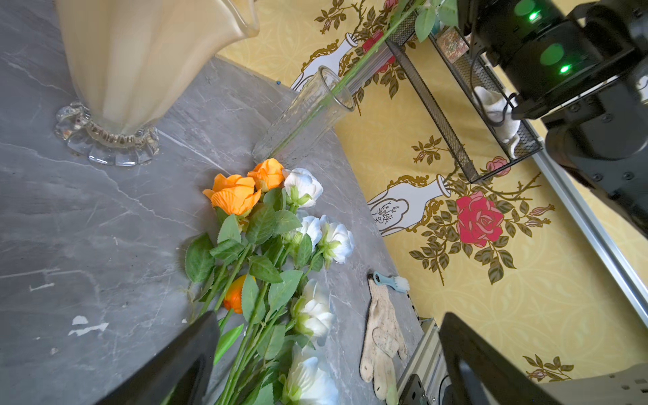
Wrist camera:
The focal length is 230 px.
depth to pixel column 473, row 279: 23 inches
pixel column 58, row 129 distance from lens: 9 inches
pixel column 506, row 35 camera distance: 9 inches
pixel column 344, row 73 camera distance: 30 inches
